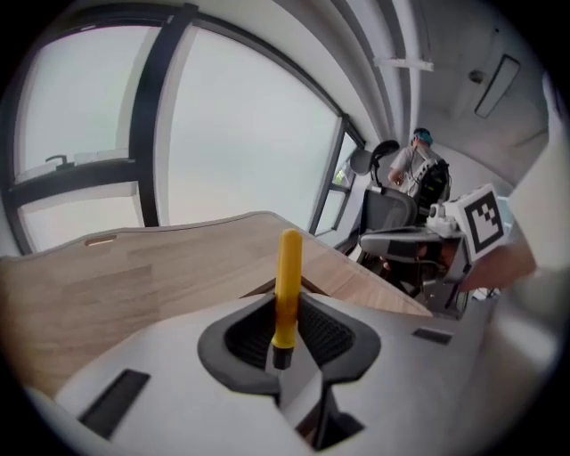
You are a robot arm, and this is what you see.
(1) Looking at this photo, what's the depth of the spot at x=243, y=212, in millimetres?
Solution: The depth is 1041 mm.
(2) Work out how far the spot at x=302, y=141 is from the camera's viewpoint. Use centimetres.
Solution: I'd estimate 111.2 cm.
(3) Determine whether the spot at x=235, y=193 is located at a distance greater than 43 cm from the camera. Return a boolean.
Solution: true
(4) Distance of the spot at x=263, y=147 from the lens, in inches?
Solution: About 35.1 in.
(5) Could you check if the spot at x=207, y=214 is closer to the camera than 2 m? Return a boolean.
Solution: true
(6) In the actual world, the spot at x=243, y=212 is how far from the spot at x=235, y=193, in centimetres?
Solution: They're about 17.5 cm apart.
